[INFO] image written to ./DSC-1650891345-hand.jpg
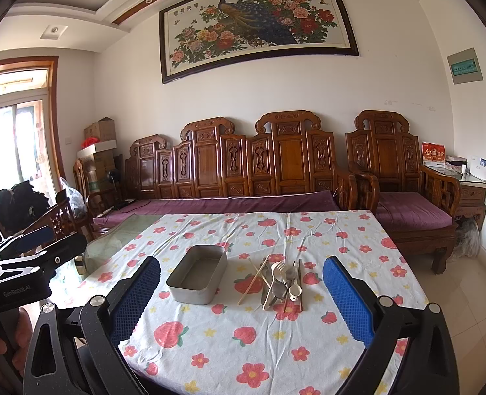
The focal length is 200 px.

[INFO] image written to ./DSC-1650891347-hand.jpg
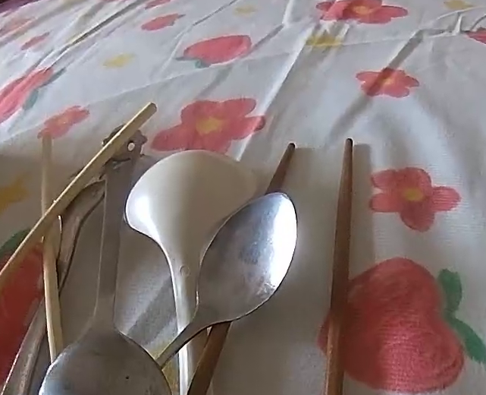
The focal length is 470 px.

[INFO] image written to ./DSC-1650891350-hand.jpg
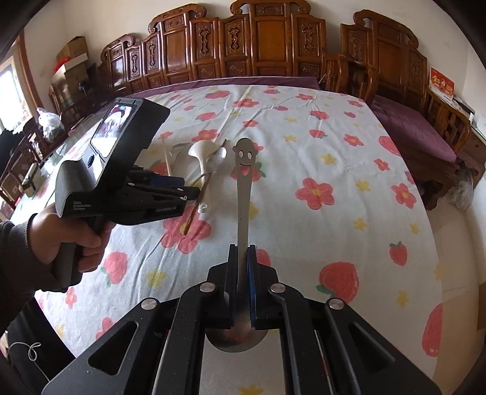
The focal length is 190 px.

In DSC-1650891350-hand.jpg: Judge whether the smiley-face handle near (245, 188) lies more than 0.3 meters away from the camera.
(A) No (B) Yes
(A) No
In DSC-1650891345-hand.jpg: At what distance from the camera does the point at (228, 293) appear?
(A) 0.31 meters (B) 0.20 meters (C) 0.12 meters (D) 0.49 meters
(D) 0.49 meters
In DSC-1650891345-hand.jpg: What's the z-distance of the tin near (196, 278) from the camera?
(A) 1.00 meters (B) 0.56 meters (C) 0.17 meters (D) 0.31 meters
(B) 0.56 meters
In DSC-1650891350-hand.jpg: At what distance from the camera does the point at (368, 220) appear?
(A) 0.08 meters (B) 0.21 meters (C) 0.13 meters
(B) 0.21 meters
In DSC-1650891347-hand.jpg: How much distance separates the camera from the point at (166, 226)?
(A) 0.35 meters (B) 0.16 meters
(B) 0.16 meters
